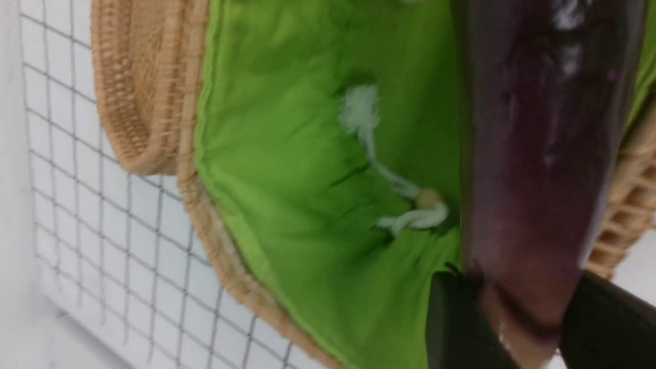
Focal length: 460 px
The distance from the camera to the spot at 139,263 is 19.0 inches.
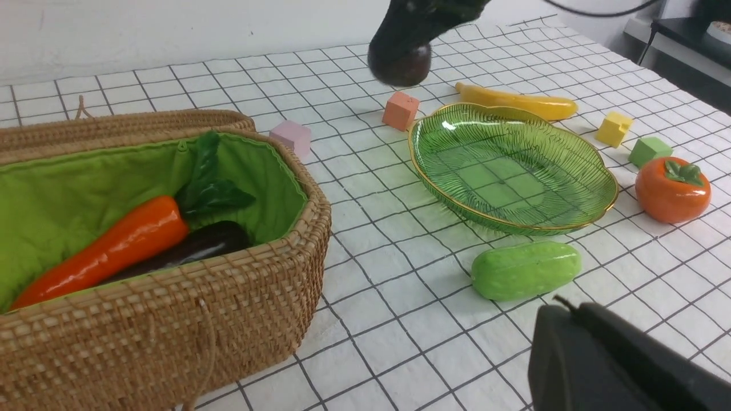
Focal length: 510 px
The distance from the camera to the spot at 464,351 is 17.6 inches.
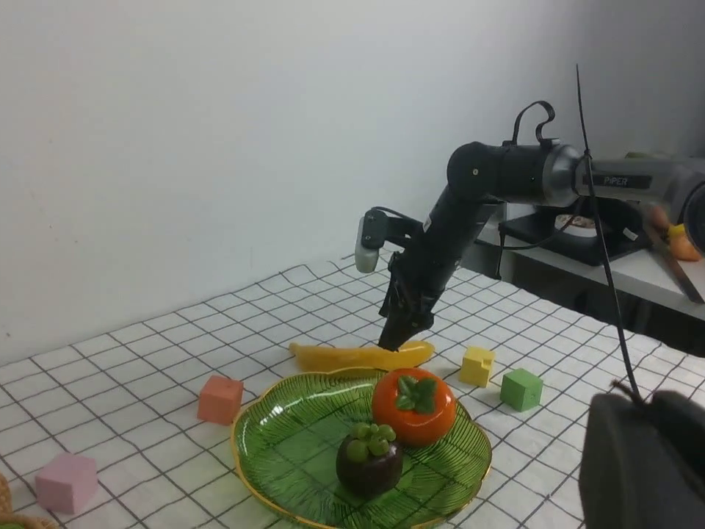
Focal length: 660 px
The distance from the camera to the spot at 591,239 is 52.9 inches.
